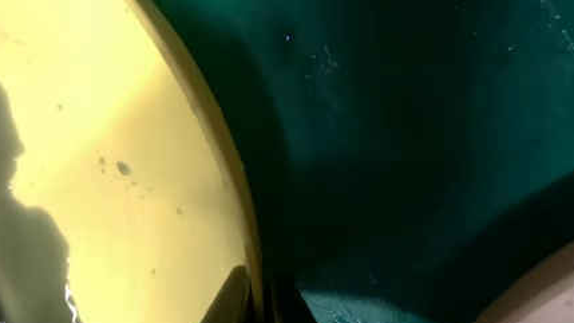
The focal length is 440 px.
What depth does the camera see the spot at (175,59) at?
3.4 inches

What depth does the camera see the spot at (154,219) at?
4.1 inches

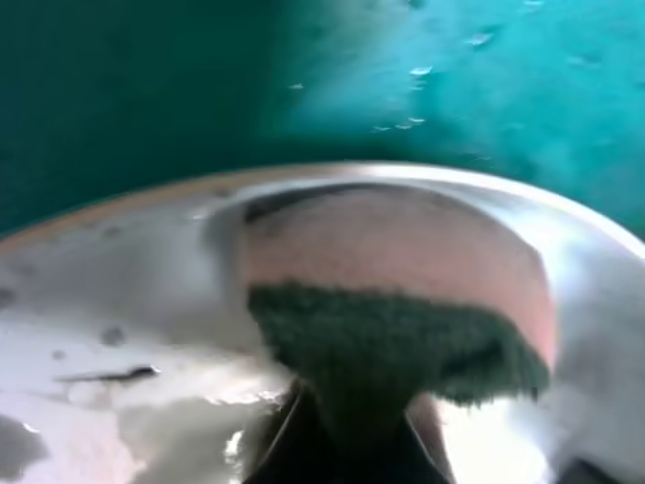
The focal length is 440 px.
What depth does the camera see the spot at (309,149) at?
2.7 inches

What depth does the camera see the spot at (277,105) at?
2.5 inches

